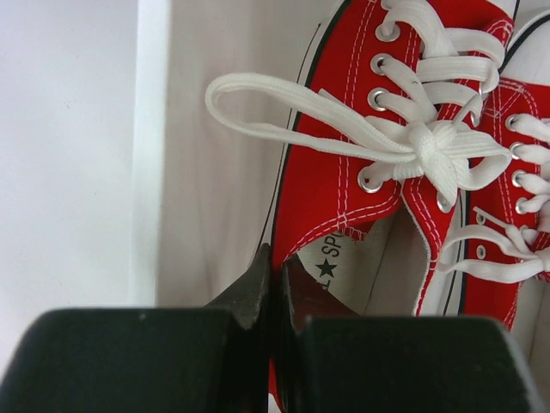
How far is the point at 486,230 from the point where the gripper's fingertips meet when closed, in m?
0.122

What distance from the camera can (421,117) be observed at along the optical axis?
123mm

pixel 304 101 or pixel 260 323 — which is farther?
pixel 304 101

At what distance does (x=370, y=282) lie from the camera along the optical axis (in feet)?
0.534

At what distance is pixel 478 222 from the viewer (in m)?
0.201

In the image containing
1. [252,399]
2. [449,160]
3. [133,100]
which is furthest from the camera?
[133,100]

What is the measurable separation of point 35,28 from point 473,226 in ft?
1.352

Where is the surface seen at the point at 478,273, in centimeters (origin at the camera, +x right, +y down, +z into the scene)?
(11.1, 3.7, 18.7)

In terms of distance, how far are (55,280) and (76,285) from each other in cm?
2.2

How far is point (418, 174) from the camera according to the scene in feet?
0.353

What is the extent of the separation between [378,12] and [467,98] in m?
0.050

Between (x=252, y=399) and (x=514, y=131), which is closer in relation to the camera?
(x=252, y=399)

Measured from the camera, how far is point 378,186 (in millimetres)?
117

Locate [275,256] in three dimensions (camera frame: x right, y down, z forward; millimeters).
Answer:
(-2, 17, 119)

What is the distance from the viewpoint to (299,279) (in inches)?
3.98

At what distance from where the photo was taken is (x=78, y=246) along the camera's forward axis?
0.330m

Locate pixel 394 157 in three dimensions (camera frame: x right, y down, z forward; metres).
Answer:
(0.036, -0.016, 0.105)

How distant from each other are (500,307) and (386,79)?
14.8cm

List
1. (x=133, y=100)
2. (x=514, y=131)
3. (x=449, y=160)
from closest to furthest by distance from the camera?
(x=449, y=160), (x=514, y=131), (x=133, y=100)

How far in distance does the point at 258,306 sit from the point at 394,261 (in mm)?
85

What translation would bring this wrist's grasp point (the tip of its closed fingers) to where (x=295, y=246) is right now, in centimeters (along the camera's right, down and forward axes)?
(0.7, -0.5, -3.3)

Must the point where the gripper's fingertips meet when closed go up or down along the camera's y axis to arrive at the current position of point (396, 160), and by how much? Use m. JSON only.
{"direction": "up", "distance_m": 0.033}

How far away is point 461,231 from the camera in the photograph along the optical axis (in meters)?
0.189

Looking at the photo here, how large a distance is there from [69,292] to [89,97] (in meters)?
0.192

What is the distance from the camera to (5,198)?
0.328m

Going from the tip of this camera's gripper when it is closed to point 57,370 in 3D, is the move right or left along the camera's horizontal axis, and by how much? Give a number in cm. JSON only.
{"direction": "left", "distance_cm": 1.9}

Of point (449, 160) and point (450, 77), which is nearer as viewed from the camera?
point (449, 160)
